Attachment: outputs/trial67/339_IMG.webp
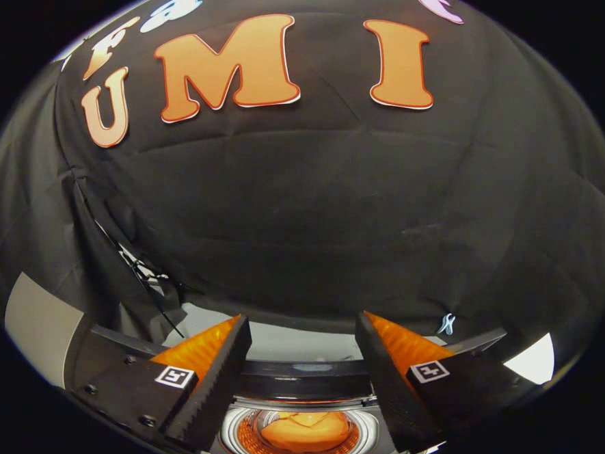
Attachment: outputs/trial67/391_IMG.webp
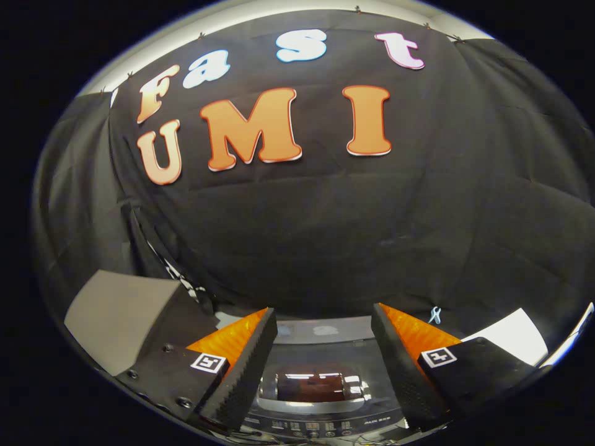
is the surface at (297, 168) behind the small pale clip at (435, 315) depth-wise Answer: no
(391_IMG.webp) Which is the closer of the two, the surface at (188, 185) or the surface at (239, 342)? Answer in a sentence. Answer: Between the surface at (239, 342) and the surface at (188, 185), the nearer to the camera turns out to be the surface at (239, 342).
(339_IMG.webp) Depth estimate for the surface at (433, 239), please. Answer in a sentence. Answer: Looking through the camera, the surface at (433, 239) is about 24.7 inches away.
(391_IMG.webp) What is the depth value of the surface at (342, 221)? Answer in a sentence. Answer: Measured from the camera, the surface at (342, 221) is 30.3 inches away.
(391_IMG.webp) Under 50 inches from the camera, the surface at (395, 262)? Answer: yes
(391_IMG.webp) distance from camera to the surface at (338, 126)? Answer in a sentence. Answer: From where the picture was taken, the surface at (338, 126) is about 23.6 inches away.
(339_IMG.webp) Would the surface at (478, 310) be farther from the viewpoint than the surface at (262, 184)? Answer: yes
